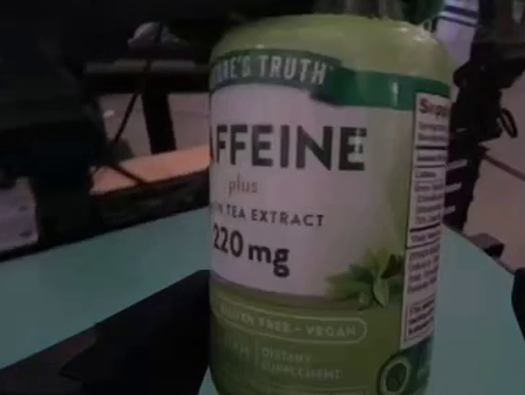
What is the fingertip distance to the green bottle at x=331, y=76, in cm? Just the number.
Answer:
5.6
